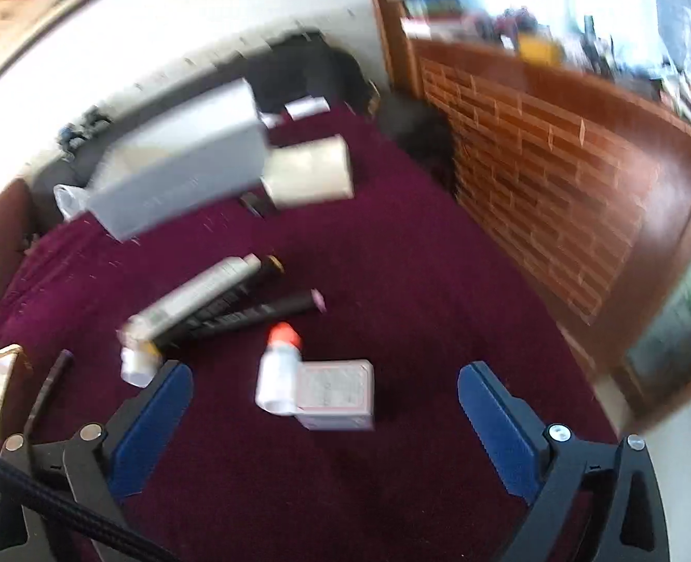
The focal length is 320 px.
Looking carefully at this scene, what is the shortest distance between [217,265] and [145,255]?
138 millimetres

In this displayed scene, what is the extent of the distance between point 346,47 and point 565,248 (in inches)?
55.84

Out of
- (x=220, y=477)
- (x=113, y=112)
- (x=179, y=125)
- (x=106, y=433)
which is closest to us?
(x=106, y=433)

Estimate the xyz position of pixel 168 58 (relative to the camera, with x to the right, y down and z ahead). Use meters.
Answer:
(-0.834, -1.076, 1.091)

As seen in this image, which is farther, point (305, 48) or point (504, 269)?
point (305, 48)

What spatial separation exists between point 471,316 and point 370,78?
1697 millimetres

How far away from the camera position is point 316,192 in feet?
1.19

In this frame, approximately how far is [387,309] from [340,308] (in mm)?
38

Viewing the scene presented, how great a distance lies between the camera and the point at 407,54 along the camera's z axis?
1.07 meters

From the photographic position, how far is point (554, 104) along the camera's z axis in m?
0.53

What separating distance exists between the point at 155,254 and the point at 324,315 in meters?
0.26

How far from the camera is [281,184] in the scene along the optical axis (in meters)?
0.35

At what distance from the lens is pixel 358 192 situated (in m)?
0.36

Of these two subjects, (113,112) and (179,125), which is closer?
(179,125)

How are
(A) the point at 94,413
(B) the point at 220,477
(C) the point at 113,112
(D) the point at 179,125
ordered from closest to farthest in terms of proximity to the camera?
(B) the point at 220,477 < (A) the point at 94,413 < (D) the point at 179,125 < (C) the point at 113,112

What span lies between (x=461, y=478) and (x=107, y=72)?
1.87m

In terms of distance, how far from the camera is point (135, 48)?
97.4 centimetres

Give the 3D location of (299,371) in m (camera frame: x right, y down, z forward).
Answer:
(-0.028, 0.055, 0.190)

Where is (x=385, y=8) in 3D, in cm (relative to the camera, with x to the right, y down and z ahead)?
(21.0, -122.7, 104.9)

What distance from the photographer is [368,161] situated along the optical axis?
403 mm

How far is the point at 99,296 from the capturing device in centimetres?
33.5

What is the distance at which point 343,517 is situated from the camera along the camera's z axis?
5.99 inches

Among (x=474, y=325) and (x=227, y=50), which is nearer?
(x=474, y=325)
